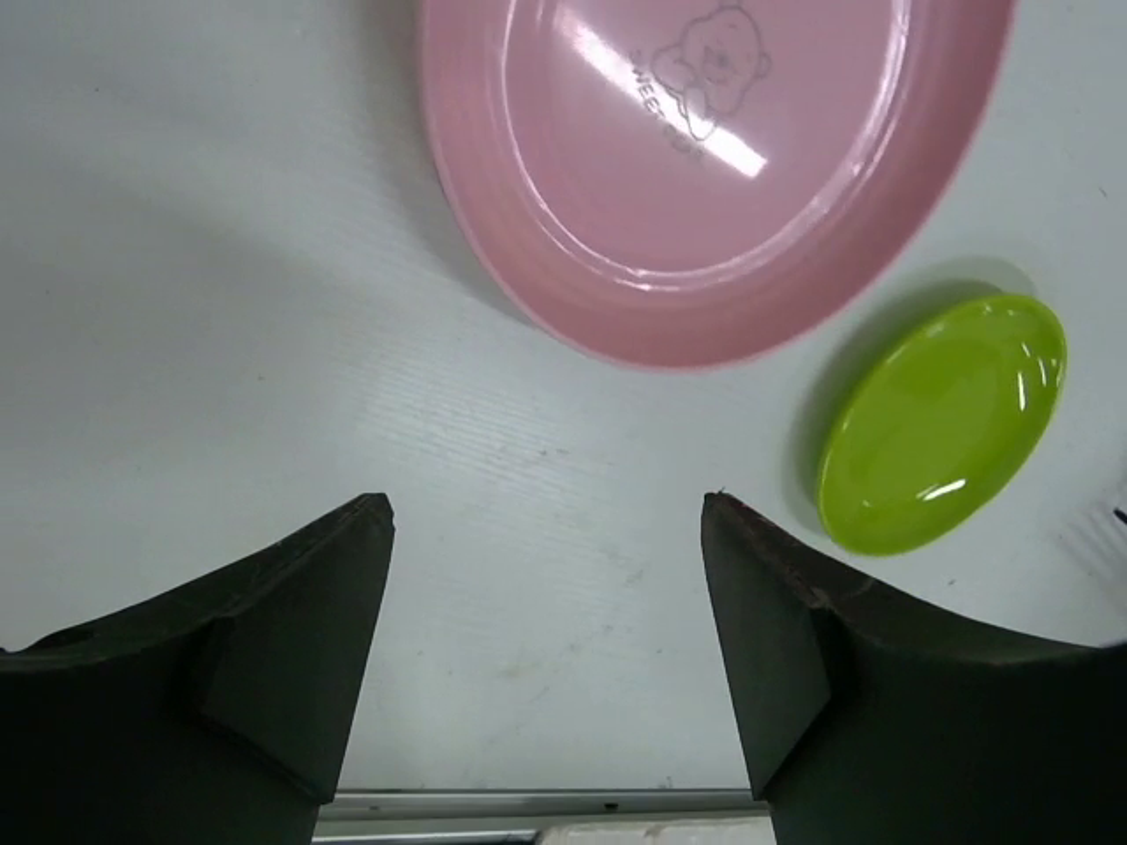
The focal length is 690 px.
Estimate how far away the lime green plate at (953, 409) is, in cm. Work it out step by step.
True size ≈ 15.0 cm
Edges: (829, 535), (1051, 314)
Size in pixels = √((1051 − 829)² + (535 − 314)²) = 313 px
Distance = focal length × true size / size in pixels = 690 × 15.0 / 313 = 33.1 cm
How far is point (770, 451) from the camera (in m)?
0.33
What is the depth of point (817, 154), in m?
0.26
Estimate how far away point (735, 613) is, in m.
0.12
